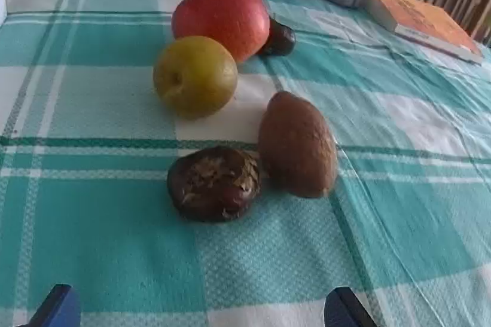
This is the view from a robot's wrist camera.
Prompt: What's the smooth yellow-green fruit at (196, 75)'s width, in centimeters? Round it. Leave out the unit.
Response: 5

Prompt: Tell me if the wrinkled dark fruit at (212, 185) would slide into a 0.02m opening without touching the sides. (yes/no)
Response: No

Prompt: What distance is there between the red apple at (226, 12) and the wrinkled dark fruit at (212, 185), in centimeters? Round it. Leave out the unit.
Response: 13

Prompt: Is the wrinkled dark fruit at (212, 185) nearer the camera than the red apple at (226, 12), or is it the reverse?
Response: wrinkled dark fruit

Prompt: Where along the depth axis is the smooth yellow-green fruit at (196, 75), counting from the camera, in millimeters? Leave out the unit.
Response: 194

